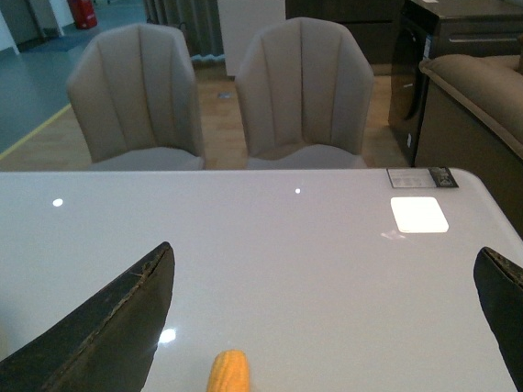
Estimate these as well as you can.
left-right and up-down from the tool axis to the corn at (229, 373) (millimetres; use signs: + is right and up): -75, -297
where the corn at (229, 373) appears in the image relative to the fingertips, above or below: below
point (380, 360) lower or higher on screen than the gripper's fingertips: lower
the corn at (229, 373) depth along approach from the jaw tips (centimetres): 15
